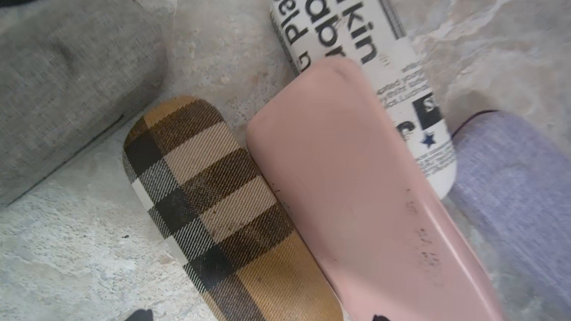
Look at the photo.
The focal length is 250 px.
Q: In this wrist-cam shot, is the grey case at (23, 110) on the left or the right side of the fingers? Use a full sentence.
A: The grey case at (23, 110) is positioned to the gripper's left.
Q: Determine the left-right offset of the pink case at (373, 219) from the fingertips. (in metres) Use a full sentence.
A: Measured left/right from the fingertips, the pink case at (373, 219) sits 0.054 metres to the right.
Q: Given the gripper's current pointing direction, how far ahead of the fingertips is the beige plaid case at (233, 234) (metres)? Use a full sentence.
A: To be level with the beige plaid case at (233, 234), the gripper must still advance 0.038 metres.
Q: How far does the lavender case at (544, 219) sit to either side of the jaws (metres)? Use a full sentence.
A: The arm's lateral step to align the jaws with the lavender case at (544, 219) is 0.179 metres to the right.
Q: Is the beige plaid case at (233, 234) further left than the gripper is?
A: yep
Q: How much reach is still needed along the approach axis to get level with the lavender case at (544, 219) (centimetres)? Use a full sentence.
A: The lavender case at (544, 219) lies ahead of the gripper tips, along the gripper axis, by 6.8 centimetres.
